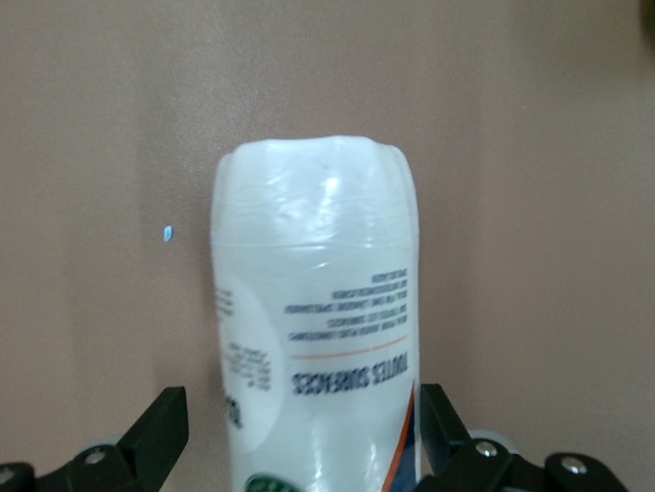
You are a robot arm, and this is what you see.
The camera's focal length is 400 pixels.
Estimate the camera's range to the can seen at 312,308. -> 11.8 centimetres
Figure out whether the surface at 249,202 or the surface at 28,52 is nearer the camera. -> the surface at 249,202
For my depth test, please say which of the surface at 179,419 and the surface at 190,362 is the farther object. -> the surface at 190,362
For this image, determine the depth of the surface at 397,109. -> 18.3 centimetres
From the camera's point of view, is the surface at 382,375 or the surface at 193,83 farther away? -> the surface at 193,83
